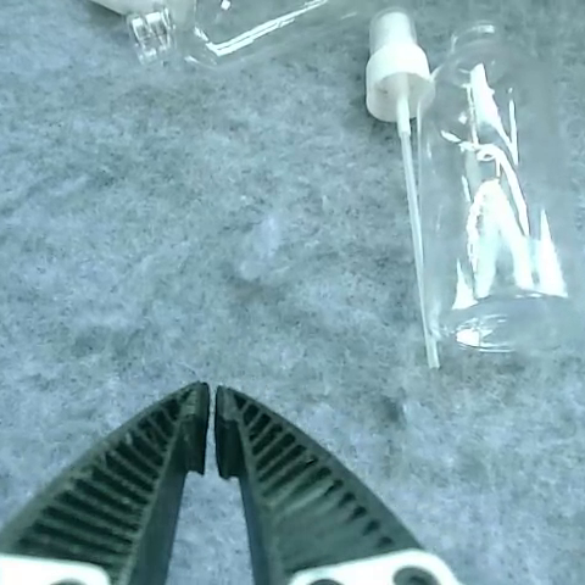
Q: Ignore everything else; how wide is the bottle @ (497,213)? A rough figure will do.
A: My estimate is 5cm.
